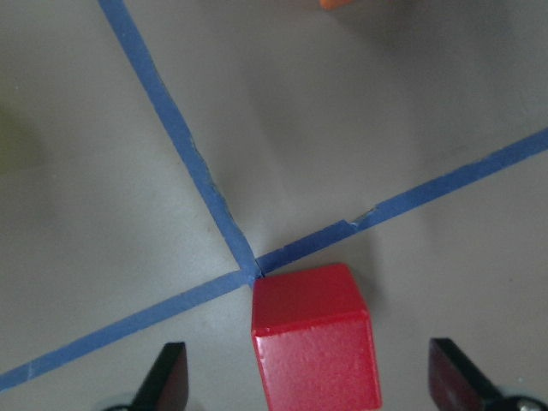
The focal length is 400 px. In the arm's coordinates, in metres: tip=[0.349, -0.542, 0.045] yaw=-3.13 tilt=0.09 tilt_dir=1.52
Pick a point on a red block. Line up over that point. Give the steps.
Red block: at (314, 346)
Spot straight below the gripper: (304, 348)
Error right in the image ≈ 0.004 m
Error up in the image ≈ 0.000 m
Image right, in the arm's axes = (cos(yaw), sin(yaw)) = (cos(-3.13), sin(-3.13)) = (-1.000, -0.012)
Image up, in the arm's axes = (-sin(yaw), cos(yaw)) = (0.012, -1.000)
Move = error right × image right + error up × image up = 0.004 × (-1.000, -0.012) + 0.000 × (0.012, -1.000) = (-0.004, 0.000) m
Target = tip + move = (0.349, -0.542) + (-0.004, 0.000) = (0.345, -0.542) m
Distance to move = √((-0.004)² + 0.000²) = 0.004 m
Lined up before the move (within 0.02 m)? 0.004 < 0.02, so yes
